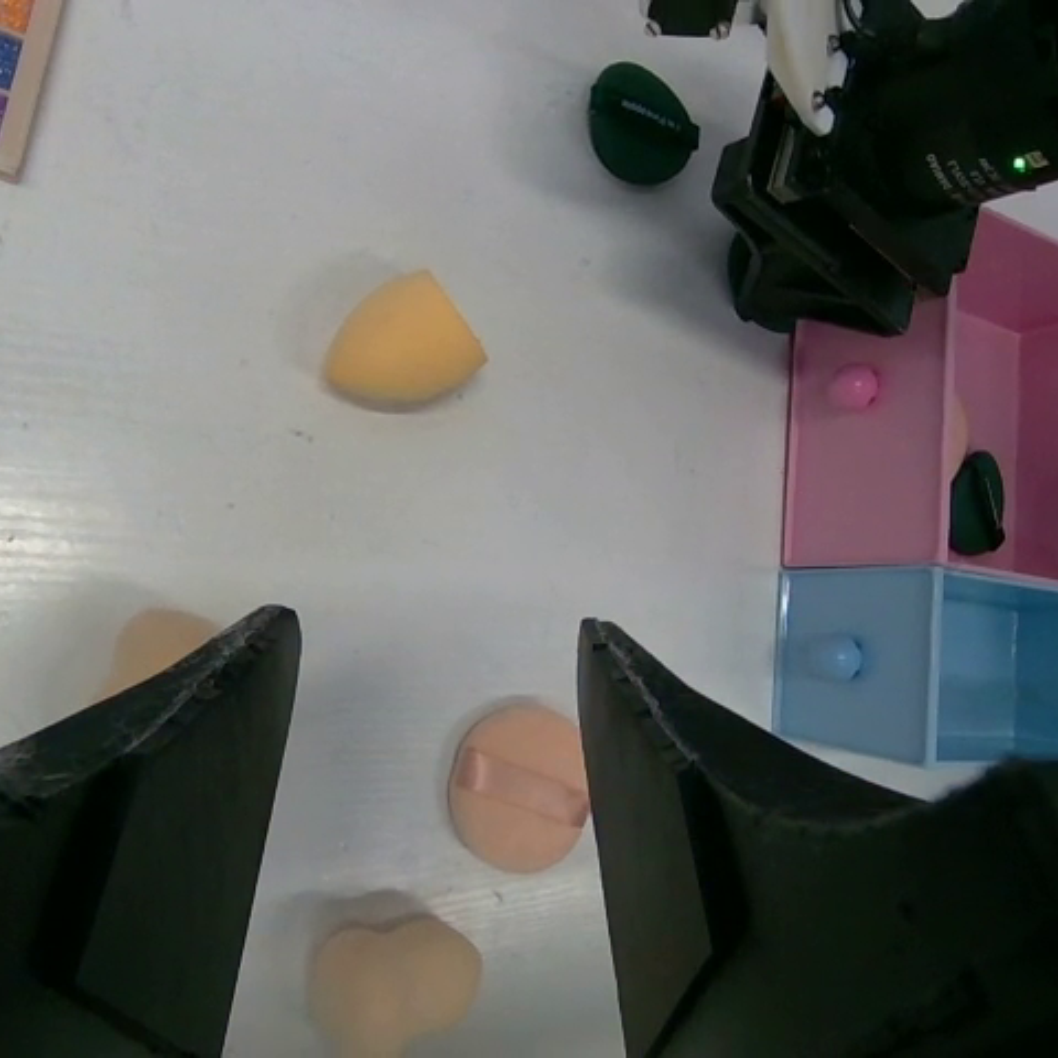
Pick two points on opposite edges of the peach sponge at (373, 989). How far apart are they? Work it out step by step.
Physical size: about 5.5 cm
Endpoints: (310, 998), (482, 975)
Size in the image = sqrt((482 - 310)^2 + (998 - 975)^2) = 174 px
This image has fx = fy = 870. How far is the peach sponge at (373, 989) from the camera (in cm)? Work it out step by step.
Distance = focal length * physical size / size in the image = 870 * 5.5 / 174 = 27.5 cm
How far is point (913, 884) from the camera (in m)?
0.043
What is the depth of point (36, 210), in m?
0.260
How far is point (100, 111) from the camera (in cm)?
27.1
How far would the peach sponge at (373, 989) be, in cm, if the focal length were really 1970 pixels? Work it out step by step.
Distance = focal length * physical size / size in the image = 1970 * 5.5 / 174 = 62.3 cm
